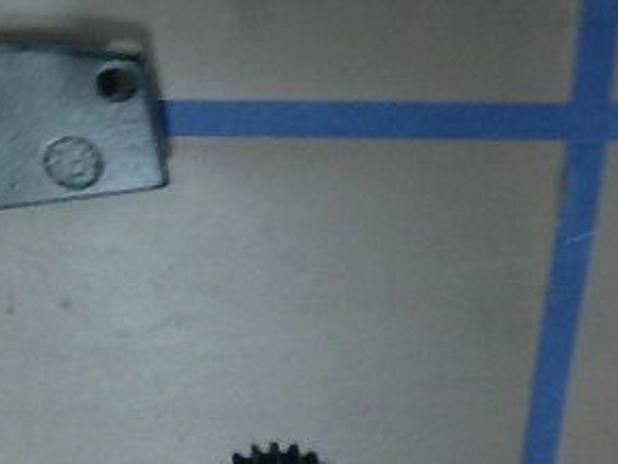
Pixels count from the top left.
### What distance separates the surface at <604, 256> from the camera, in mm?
267 mm.

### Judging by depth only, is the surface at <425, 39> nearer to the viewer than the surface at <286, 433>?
Yes.

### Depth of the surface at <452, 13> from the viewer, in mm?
234 mm.

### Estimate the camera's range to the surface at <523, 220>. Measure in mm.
260 mm.

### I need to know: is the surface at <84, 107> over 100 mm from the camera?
Yes.

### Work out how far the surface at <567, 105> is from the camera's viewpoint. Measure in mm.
247 mm.

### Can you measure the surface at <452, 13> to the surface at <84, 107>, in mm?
89 mm.

